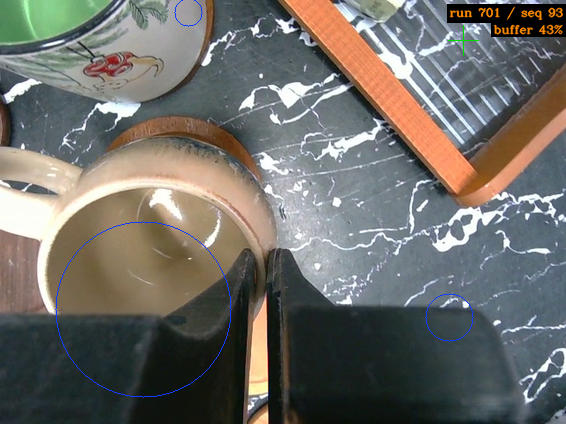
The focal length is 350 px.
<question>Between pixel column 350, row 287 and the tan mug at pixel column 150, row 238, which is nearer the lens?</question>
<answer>The nearer one is the tan mug at pixel column 150, row 238.</answer>
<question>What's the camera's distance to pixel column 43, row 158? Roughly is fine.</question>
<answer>Pixel column 43, row 158 sits about 15 cm away.</answer>
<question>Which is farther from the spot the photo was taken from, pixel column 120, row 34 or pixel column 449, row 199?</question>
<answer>The more distant is pixel column 449, row 199.</answer>
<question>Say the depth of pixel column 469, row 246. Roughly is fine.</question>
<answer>The depth is 26 cm.</answer>
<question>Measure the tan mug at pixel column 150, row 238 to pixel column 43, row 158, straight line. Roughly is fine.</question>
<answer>Roughly 6 cm.</answer>
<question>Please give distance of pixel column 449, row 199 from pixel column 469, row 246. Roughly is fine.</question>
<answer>Somewhere around 4 cm.</answer>
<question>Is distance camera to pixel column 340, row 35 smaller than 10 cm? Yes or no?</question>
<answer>No.</answer>
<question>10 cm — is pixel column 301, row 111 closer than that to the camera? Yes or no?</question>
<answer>No.</answer>
